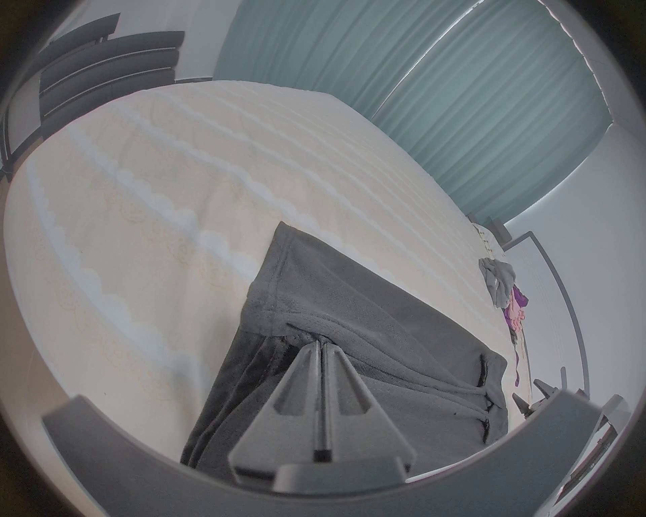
Prompt: Out of the spot at <443, 309> and the spot at <327, 133>, which one is the farther away?
(A) the spot at <443, 309>
(B) the spot at <327, 133>
Response: (B)

Prompt: So how far away from us is the spot at <174, 190> in this picture?
(A) 171 millimetres
(B) 390 millimetres
(C) 259 millimetres
(D) 114 millimetres
Response: (D)

Prompt: How far off is the spot at <208, 266> from whoever took this picture?
(A) 172 millimetres
(B) 106 millimetres
Response: (B)

Prompt: I'd like the distance from the camera to the spot at <310, 218>.
(A) 374 millimetres
(B) 179 millimetres
(C) 85 millimetres
(D) 41 millimetres
Response: (B)

Prompt: If I drew a straight line from the spot at <227, 137> to the spot at <212, 258>, how long would it be?
(A) 106 millimetres
(B) 66 millimetres
(C) 171 millimetres
Response: (C)

Prompt: Of the spot at <227, 137> and the spot at <212, 258>, which sits deeper in the scene?
(A) the spot at <227, 137>
(B) the spot at <212, 258>
Response: (A)

